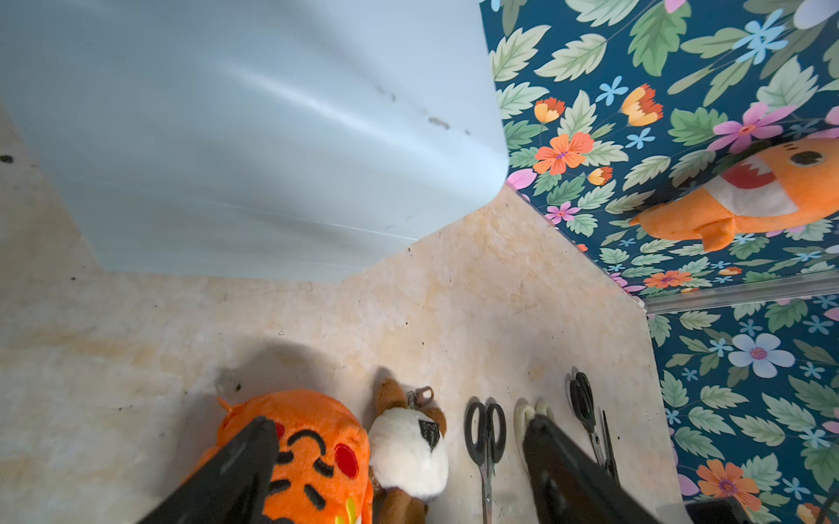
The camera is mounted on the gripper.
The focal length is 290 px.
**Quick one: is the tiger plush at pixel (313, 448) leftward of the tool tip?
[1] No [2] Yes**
2

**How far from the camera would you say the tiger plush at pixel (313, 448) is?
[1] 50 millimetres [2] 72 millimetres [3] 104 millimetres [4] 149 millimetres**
4

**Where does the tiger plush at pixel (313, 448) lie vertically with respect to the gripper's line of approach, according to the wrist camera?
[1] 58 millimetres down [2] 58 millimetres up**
1

